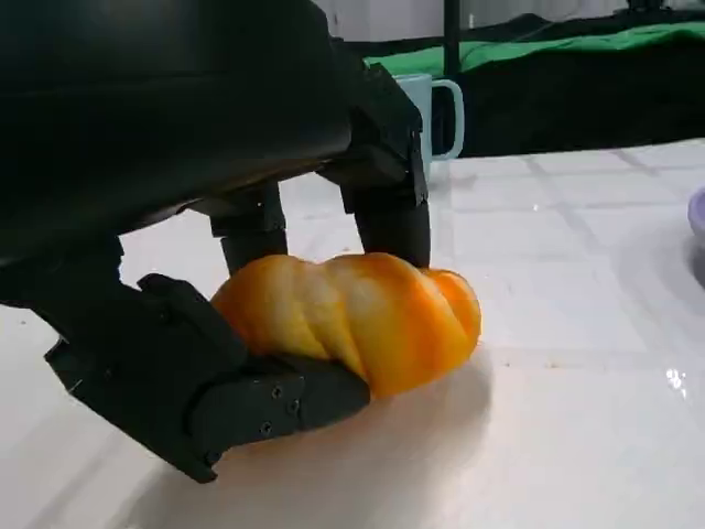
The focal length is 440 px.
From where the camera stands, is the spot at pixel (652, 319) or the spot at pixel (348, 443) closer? The spot at pixel (348, 443)
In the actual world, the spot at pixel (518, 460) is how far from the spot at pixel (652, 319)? About 0.11 m
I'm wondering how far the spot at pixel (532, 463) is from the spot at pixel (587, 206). About 0.26 m
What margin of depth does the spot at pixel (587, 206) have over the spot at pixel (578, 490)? About 0.21 m
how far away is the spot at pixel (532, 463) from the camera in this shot About 0.14 m
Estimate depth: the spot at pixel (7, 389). About 0.20 m
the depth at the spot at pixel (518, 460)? About 0.14 m
